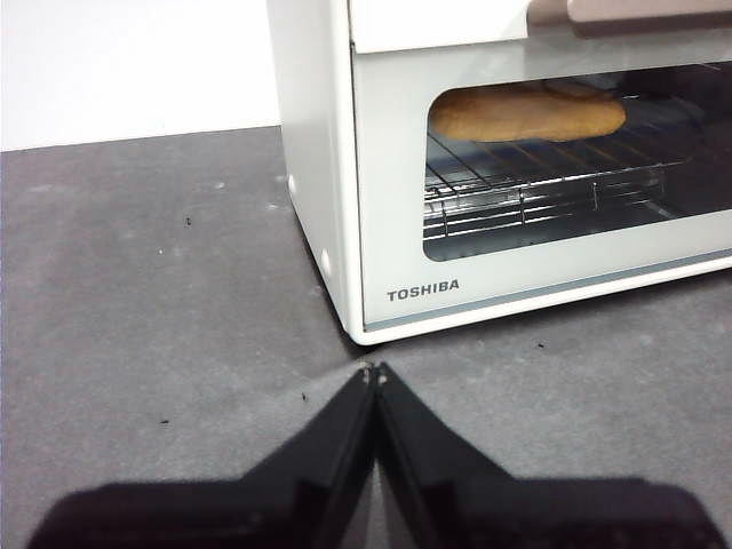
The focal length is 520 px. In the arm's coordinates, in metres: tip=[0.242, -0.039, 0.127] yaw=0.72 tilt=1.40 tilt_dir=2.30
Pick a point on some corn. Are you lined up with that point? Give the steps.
Corn: at (526, 114)
Where the gripper would land if lowered vertically: below the image
Error right in the image ≈ 0.099 m
Error up in the image ≈ 0.259 m
Image right, in the arm's axes = (cos(yaw), sin(yaw)) = (cos(0.72), sin(0.72)) = (0.752, 0.659)
Image up, in the arm's axes = (-sin(yaw), cos(yaw)) = (-0.659, 0.752)
Move = error right · image right + error up · image up = 0.099 · (0.752, 0.659) + 0.259 · (-0.659, 0.752) = (-0.096, 0.260) m
Target = tip + move = (0.242, -0.039) + (-0.096, 0.260) = (0.146, 0.221) m
Distance to move = √((-0.096)² + 0.260²) = 0.277 m
Lined up (within 0.02 m)? 0.277 ≥ 0.02, so no
